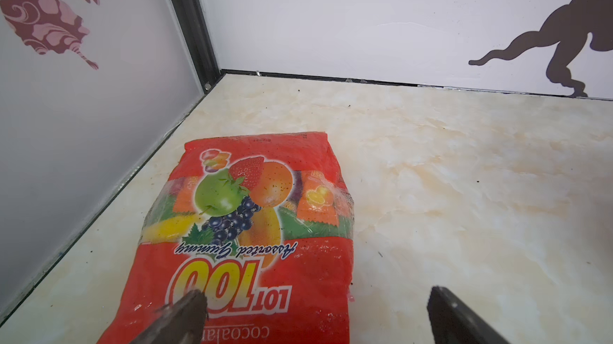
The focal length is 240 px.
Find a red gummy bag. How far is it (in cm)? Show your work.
Pixel: (262, 225)
Edge pixels: (134, 261), (352, 258)
Size in the image = √((352 - 134)² + (261 - 258)²) = 218 px
Real size ≈ 13.5 cm
Depth = focal length × real size / size in the image = 240 × 13.5 / 218 = 14.9 cm
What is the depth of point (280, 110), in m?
0.339
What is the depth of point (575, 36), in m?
0.350
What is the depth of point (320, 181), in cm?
18.4
